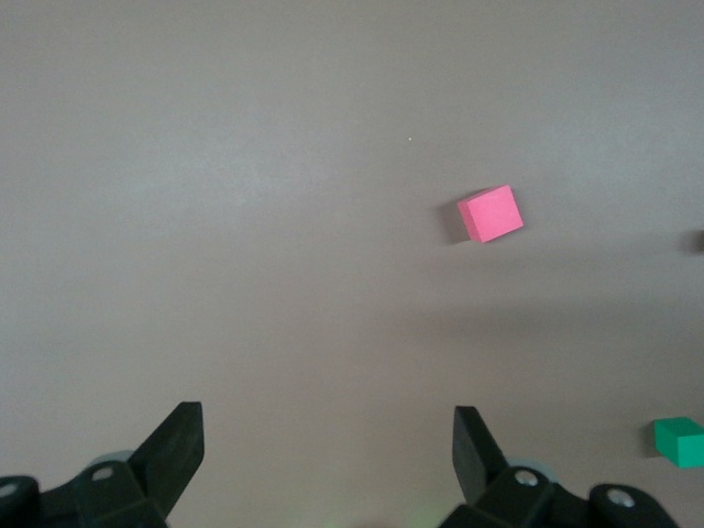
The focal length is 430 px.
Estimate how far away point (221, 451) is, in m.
0.686
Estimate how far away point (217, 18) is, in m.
0.593
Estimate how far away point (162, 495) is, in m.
0.126
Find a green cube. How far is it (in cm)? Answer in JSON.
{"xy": [678, 435], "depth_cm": 61.6}
